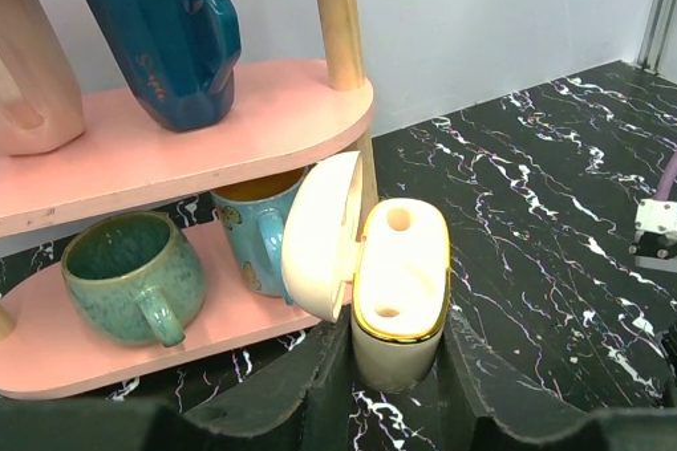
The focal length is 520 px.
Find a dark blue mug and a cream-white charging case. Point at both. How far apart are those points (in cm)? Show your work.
Dark blue mug: at (167, 23), depth ≈ 32.9 cm
Cream-white charging case: at (394, 268), depth ≈ 12.9 cm
Difference in the image plane ≈ 21.2 cm
Depth difference = 32.9 - 12.9 = 20.0 cm
Distance = √(difference in the image plane² + depth difference²) = √(21.2² + 20.0²) = 29.1 cm
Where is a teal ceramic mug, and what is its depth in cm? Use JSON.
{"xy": [141, 248], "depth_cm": 48.7}
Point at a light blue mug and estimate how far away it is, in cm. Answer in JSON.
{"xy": [254, 208], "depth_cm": 41.1}
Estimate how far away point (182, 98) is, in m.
0.37
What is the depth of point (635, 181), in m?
0.64
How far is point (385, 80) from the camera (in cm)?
71.3
